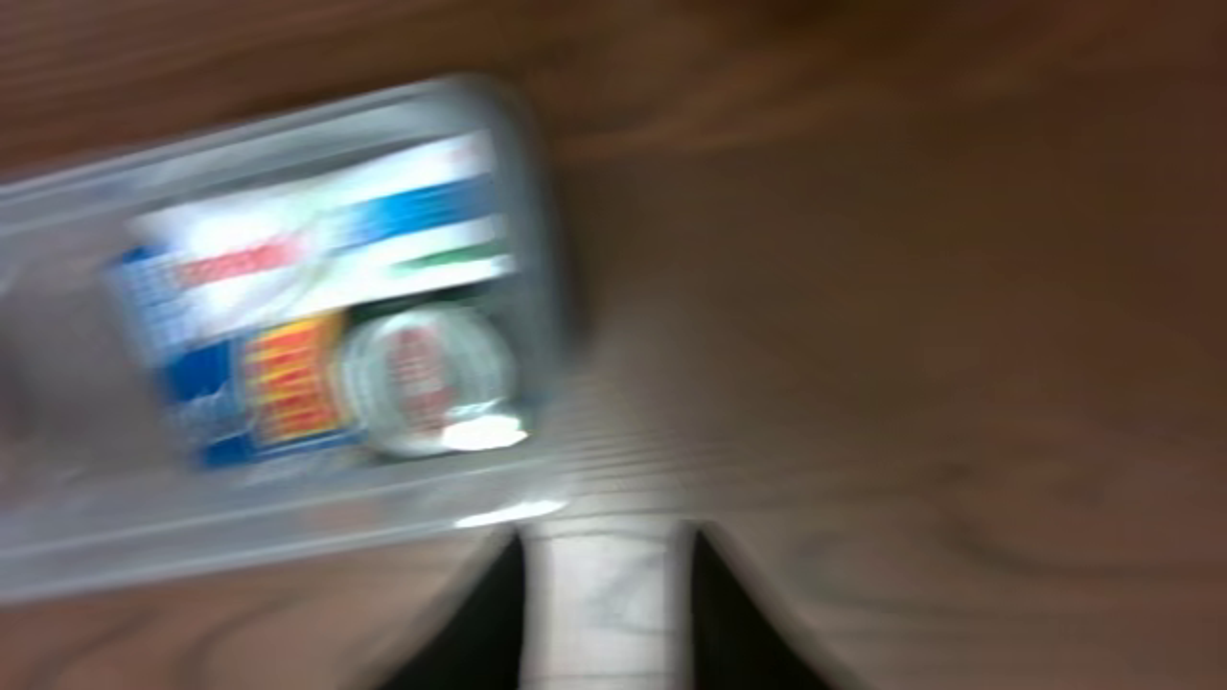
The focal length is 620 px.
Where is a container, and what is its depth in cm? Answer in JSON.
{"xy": [282, 324], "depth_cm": 25.4}
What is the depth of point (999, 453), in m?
0.27
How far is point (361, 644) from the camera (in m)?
0.32
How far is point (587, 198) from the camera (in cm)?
26.8
